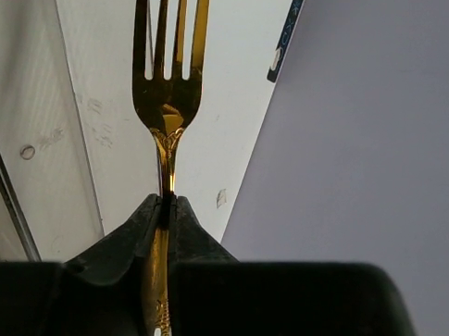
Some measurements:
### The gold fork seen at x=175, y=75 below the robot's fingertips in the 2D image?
No.

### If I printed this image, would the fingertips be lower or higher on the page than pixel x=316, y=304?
The fingertips are higher in the image.

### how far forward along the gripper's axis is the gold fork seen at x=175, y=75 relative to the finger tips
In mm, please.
Close to 22 mm.

